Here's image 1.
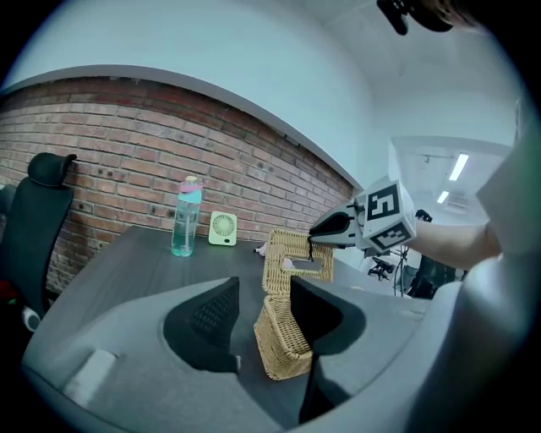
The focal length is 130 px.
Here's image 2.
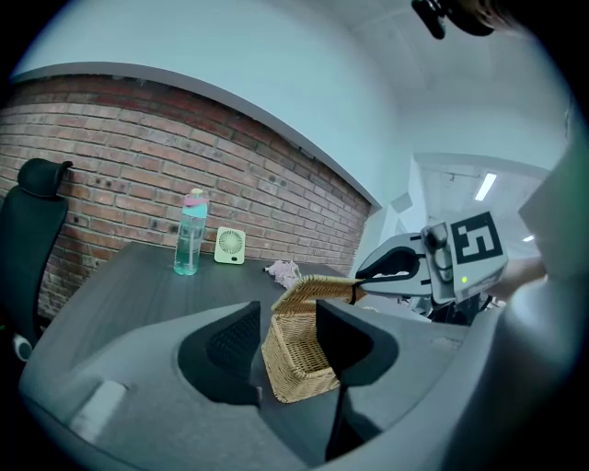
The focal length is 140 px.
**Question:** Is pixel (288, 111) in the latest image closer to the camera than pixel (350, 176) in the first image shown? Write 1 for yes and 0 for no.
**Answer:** 1

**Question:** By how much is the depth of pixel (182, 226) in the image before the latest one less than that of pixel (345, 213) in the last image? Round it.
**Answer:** 77 cm

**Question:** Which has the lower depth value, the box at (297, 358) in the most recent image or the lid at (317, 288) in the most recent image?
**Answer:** The lid

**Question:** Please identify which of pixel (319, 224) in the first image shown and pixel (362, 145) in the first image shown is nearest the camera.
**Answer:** Pixel (319, 224) in the first image shown

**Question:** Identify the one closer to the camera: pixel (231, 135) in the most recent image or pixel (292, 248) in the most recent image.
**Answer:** Pixel (231, 135) in the most recent image

